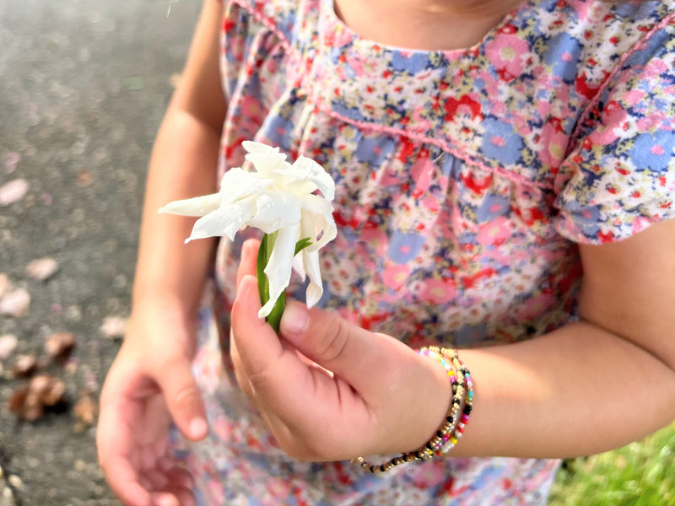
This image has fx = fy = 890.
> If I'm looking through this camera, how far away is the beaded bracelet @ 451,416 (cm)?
about 33.5 centimetres
